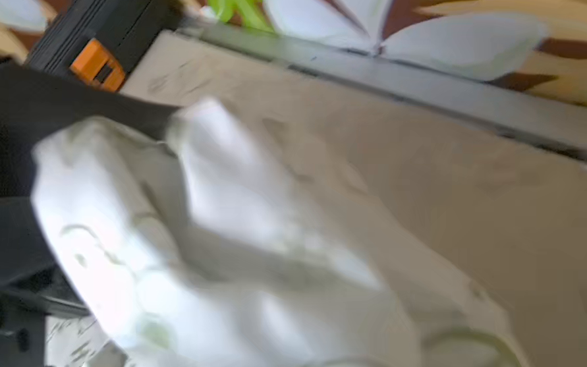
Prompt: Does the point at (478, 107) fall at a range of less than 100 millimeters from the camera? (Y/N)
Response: N

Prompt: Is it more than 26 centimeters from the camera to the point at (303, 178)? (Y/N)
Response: N

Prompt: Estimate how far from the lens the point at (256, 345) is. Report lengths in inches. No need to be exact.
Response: 3 inches

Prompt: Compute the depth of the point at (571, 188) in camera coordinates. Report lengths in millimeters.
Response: 234 millimeters

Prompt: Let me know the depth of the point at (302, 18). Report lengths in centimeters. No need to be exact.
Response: 39 centimeters

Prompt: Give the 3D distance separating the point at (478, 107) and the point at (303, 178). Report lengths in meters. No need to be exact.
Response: 0.22 meters

